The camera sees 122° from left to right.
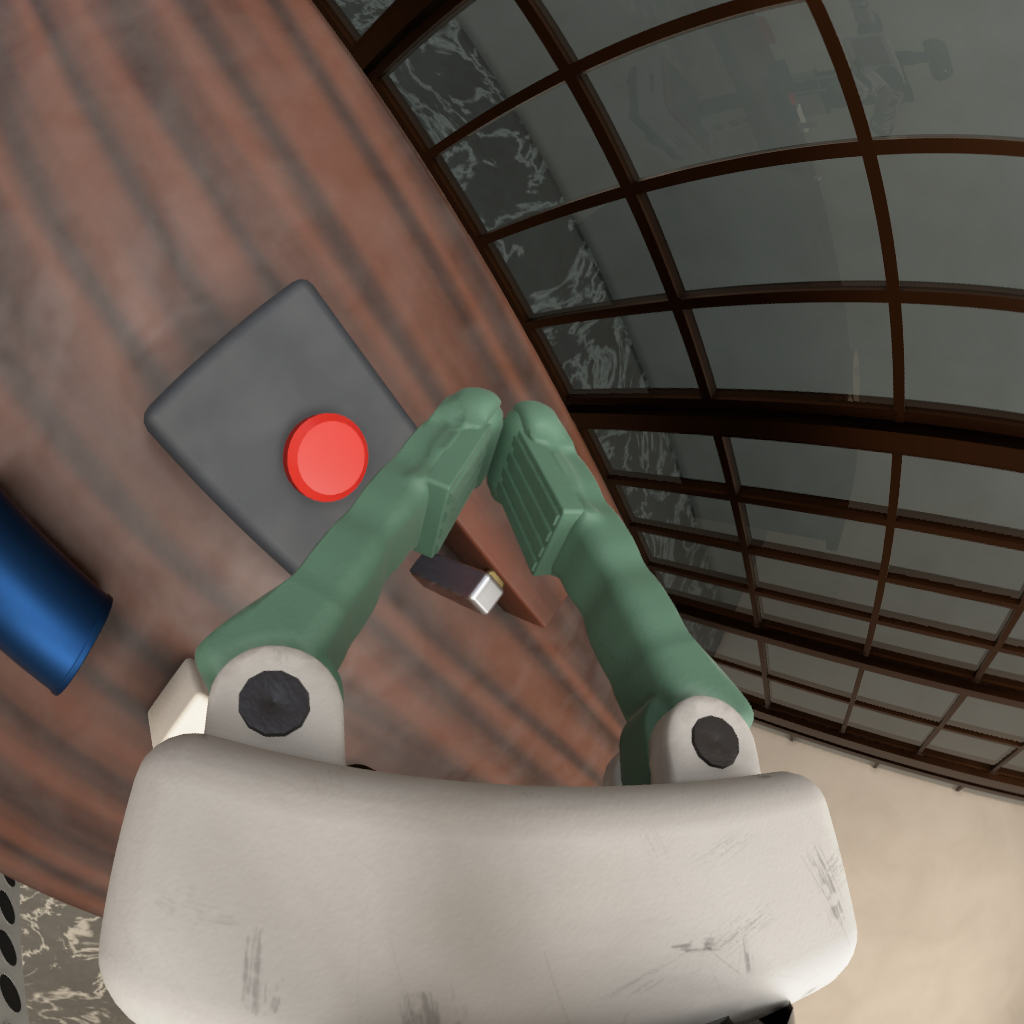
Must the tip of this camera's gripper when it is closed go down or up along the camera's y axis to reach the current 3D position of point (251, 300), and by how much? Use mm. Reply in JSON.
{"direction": "up", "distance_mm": 100}

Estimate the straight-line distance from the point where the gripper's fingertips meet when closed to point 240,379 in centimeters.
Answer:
14.1

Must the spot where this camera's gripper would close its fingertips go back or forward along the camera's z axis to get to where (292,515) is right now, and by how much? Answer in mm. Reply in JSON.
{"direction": "forward", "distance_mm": 88}

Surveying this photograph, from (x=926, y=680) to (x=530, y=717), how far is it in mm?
1594

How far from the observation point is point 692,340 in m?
0.930

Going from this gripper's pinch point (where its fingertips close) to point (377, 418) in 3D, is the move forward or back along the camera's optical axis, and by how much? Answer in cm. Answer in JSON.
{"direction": "forward", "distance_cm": 11.3}

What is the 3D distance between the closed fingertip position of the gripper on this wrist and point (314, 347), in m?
0.138

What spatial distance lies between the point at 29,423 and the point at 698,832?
0.299 meters

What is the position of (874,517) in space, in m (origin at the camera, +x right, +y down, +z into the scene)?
(0.876, 0.013, 0.931)

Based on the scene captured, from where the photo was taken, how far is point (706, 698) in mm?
71

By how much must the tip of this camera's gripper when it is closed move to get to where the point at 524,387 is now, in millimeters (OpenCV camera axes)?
(15, -81, 251)

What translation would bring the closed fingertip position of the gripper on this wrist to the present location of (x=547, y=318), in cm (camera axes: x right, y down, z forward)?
(9.4, -46.3, 100.1)

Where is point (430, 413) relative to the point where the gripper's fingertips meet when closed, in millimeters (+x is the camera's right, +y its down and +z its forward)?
(-52, -48, 194)

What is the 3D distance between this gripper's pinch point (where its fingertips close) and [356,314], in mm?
200

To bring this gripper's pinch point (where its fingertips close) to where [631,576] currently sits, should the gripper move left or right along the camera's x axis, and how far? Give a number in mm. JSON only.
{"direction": "right", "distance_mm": 29}

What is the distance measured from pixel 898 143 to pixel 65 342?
92.5 centimetres

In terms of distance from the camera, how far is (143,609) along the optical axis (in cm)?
21.0

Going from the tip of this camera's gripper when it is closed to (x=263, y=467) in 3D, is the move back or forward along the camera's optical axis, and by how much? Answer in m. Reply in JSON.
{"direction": "forward", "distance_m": 0.074}

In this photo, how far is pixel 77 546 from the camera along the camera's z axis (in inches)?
7.10

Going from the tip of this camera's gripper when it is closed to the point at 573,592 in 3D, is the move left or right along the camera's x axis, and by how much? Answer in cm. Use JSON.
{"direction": "right", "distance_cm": 1.9}
